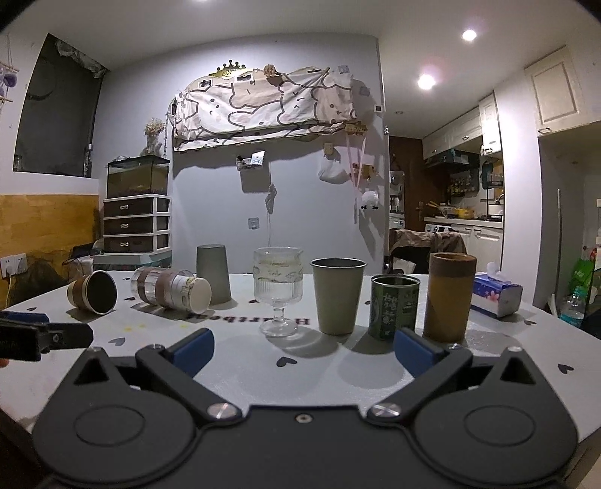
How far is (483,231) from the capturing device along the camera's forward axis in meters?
2.001

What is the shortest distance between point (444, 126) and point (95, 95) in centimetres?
326.1

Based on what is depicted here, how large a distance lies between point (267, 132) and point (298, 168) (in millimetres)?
243

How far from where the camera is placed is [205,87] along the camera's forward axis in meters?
1.262

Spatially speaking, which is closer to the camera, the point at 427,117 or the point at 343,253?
the point at 343,253

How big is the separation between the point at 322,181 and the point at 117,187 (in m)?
1.083

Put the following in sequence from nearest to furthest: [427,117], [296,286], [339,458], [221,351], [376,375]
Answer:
[339,458]
[376,375]
[221,351]
[296,286]
[427,117]

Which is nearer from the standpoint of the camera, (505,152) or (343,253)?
(343,253)

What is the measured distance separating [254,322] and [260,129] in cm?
112.9

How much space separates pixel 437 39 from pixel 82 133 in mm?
2236

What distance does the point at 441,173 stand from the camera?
3.292 metres

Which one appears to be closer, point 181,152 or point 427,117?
point 181,152

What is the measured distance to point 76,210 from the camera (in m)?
1.170

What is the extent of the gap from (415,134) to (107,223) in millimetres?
3316

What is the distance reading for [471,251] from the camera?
219.8cm

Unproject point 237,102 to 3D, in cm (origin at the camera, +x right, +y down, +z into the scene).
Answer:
(-36.0, -82.9, 126.6)

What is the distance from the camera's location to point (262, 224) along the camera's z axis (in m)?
1.400

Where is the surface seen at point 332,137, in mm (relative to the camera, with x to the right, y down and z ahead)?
(128, -621, 1304)

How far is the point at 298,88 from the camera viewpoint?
1254 millimetres

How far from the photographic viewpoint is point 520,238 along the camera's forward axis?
4.940 feet

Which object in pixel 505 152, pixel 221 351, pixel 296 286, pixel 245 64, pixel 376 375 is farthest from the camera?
pixel 505 152

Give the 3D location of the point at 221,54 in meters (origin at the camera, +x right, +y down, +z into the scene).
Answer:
(-0.493, -1.193, 1.238)

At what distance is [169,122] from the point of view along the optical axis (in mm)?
1306
